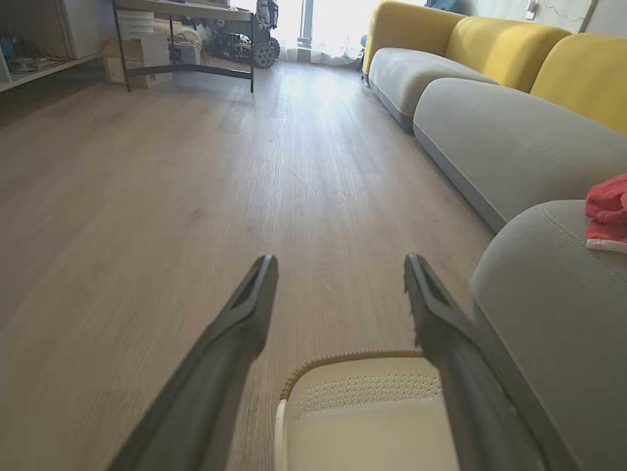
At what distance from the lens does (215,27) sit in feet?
9.852

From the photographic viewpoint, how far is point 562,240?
458 millimetres

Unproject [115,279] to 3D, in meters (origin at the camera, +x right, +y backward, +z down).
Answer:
(-0.446, -0.768, 0.099)

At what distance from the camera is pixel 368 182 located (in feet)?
4.176

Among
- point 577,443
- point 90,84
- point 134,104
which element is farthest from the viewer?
point 90,84

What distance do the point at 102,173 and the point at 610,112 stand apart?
1.905m

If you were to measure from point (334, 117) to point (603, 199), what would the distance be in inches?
66.12

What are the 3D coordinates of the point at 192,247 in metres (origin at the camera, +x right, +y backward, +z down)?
(-0.315, -0.880, 0.031)

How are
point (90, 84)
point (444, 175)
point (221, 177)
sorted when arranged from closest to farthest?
point (221, 177)
point (444, 175)
point (90, 84)

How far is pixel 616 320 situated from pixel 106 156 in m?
1.517

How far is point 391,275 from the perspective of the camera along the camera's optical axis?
2.764ft

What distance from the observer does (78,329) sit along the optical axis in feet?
2.166

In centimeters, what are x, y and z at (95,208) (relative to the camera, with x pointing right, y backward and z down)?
(-63.3, -98.5, -8.0)

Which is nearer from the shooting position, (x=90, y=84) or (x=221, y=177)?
(x=221, y=177)

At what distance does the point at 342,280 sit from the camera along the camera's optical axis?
32.05 inches

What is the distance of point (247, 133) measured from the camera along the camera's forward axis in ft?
5.192

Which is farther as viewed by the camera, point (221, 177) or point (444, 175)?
point (444, 175)

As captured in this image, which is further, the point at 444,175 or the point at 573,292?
the point at 444,175

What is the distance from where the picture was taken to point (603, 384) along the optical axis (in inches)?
14.32

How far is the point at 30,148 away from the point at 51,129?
7.67 inches

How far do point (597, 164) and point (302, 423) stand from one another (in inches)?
34.75

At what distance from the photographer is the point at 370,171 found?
1.368m

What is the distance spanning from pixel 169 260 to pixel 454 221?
0.902 metres
